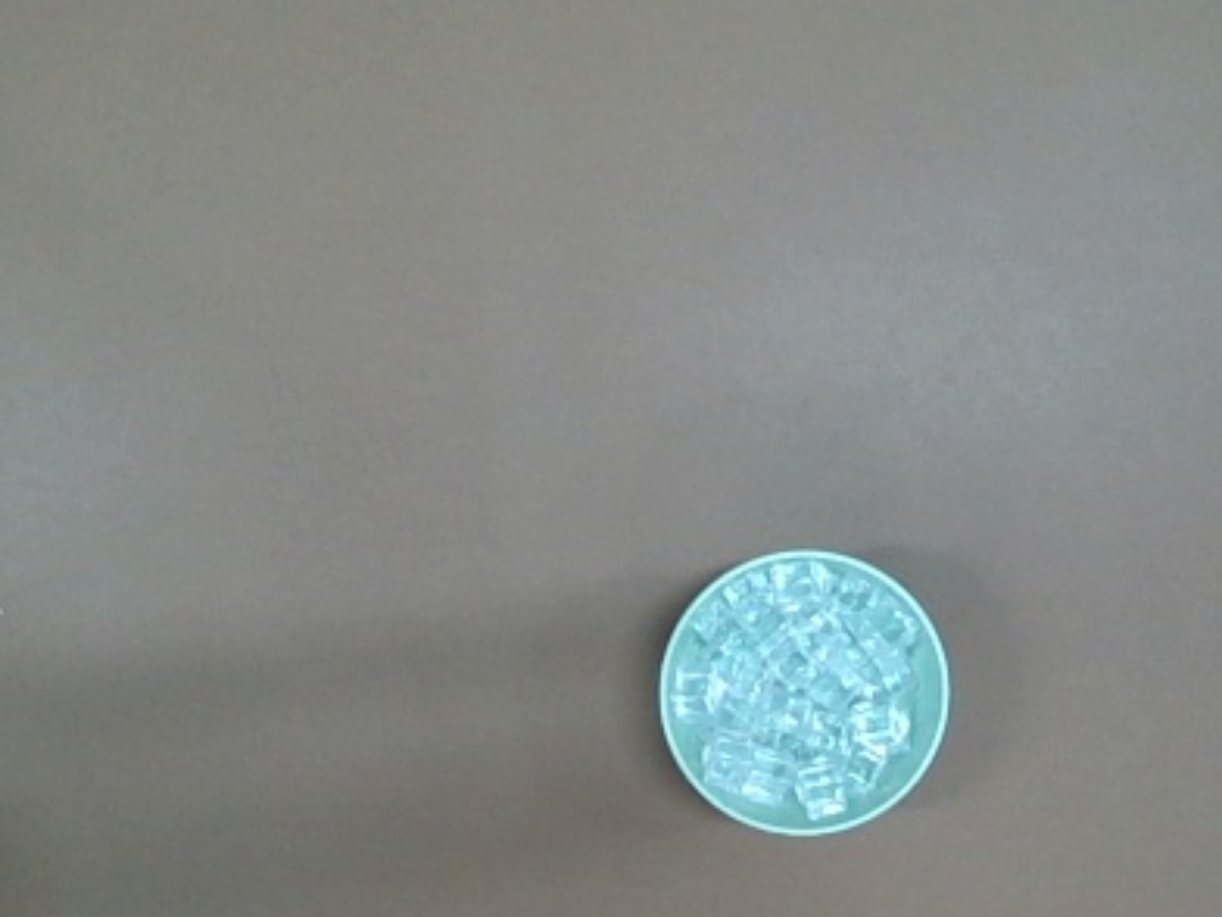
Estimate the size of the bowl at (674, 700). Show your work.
True size ≈ 13.7 cm
Edge pixels: (659, 692), (949, 692)
Size in pixels = 949 − 659 = 290 px
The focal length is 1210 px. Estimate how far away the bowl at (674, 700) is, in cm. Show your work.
Distance from the camera = focal length × true size / size in pixels = 1210 × 13.7 / 290 = 57.2 cm
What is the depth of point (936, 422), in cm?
59.6
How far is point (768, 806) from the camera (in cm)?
58.3
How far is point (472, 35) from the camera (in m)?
0.571
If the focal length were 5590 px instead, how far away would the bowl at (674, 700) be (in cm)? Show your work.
Distance from the camera = focal length × true size / size in pixels = 5590 × 13.7 / 290 = 264.1 cm
